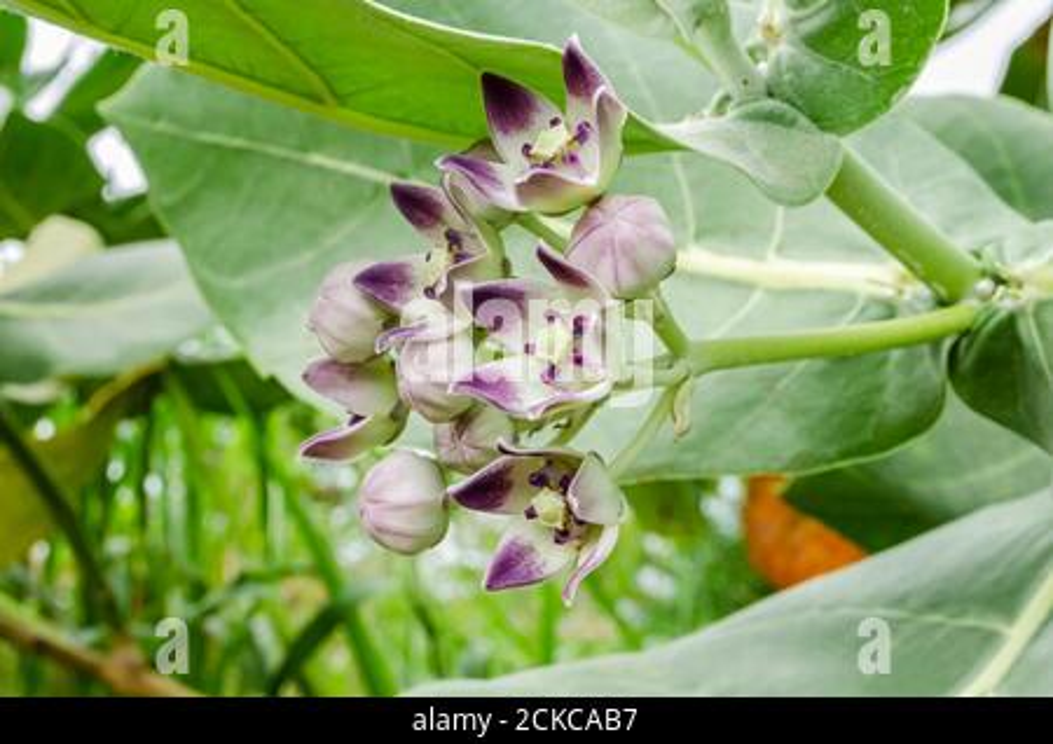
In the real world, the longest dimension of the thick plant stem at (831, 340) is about 51 mm.
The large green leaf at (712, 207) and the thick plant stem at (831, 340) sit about 114 mm from each other.
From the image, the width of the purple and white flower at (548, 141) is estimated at 27 mm.
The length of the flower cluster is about 83 mm.
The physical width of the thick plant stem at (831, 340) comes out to 5 mm.
